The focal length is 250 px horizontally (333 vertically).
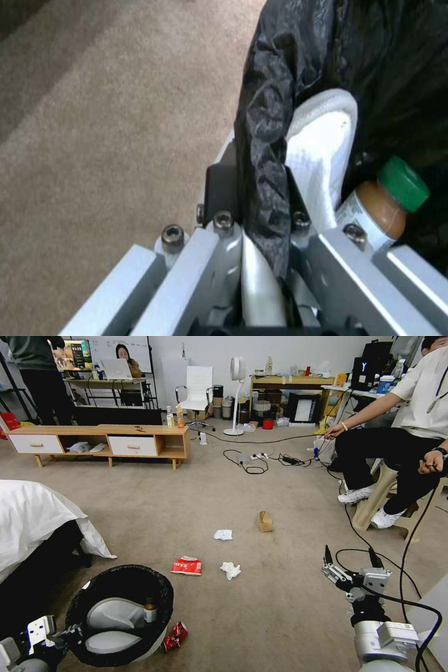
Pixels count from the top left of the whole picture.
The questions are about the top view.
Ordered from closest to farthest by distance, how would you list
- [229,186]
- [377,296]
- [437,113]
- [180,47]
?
[377,296] → [229,186] → [437,113] → [180,47]

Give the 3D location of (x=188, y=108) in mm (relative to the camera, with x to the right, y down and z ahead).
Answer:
(-81, -100, 570)

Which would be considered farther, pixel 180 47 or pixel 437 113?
pixel 180 47

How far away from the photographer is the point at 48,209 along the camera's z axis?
40.5cm

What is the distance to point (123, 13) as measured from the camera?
1.991ft

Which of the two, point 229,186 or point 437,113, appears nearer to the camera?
point 229,186

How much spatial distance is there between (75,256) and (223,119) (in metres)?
0.36

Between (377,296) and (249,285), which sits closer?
(377,296)

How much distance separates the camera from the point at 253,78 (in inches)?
4.41

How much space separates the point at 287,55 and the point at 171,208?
15.38 inches

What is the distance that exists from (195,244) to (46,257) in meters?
0.40

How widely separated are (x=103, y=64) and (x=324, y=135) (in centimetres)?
52.2

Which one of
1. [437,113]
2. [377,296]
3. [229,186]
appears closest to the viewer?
[377,296]

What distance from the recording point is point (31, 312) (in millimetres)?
354

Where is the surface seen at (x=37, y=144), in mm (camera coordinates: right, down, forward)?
(-327, -32, 437)

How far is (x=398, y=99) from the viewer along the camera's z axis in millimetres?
179

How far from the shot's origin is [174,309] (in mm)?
66

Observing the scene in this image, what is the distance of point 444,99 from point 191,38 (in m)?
0.58

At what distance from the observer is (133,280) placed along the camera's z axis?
76 millimetres

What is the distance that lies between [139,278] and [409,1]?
0.584ft

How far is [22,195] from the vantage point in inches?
15.79

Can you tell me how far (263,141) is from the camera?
0.10m

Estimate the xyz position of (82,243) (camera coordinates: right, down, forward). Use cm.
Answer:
(-22.7, 9.0, 40.4)
